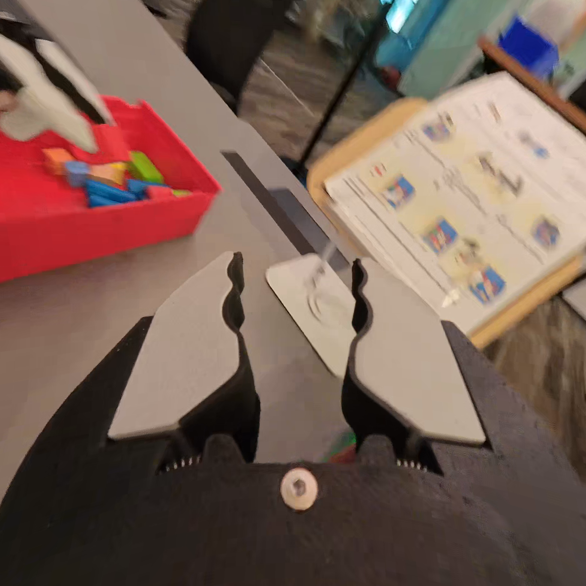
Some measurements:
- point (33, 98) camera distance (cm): 23
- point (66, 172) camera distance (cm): 43
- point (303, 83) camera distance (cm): 376
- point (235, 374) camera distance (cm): 7
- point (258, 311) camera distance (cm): 48
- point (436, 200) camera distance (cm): 42
